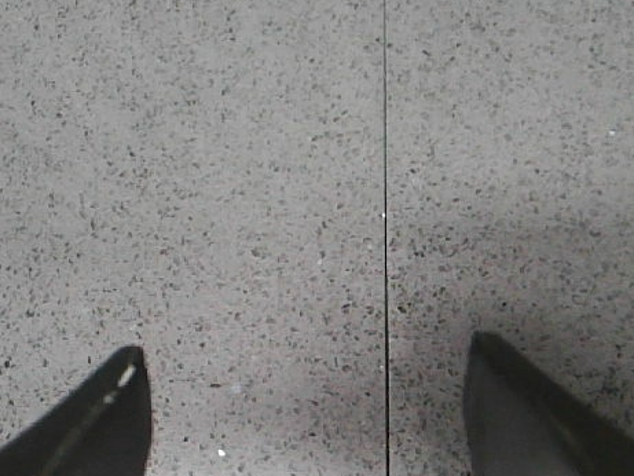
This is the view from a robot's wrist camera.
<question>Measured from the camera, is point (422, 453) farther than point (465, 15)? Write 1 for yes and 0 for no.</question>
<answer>0</answer>
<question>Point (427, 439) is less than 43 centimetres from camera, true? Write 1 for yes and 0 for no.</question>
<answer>1</answer>
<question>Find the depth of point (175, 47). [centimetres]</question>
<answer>33.1</answer>
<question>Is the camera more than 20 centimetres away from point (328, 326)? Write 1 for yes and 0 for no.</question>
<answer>1</answer>
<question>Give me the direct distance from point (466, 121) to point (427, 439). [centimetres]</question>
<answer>13.6</answer>
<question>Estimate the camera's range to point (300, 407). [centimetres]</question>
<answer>28.0</answer>
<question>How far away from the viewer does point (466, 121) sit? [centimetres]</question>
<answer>30.1</answer>
